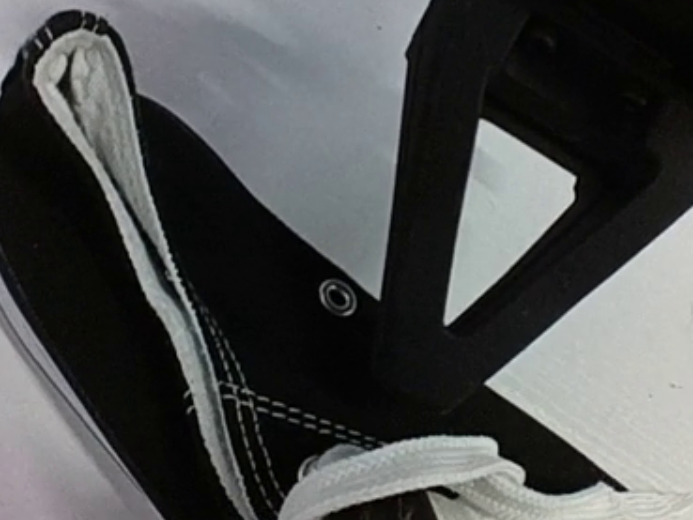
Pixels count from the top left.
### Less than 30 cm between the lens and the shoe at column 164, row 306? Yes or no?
Yes.

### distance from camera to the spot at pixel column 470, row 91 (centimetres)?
The camera is 10.5 cm from the spot at pixel column 470, row 91.

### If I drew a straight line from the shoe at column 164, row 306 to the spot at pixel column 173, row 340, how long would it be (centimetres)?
It's about 0.7 cm.

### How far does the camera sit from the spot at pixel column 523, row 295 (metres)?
The camera is 0.113 m from the spot at pixel column 523, row 295.

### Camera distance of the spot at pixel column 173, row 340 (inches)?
The spot at pixel column 173, row 340 sits about 4.6 in away.

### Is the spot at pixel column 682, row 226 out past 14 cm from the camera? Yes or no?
Yes.

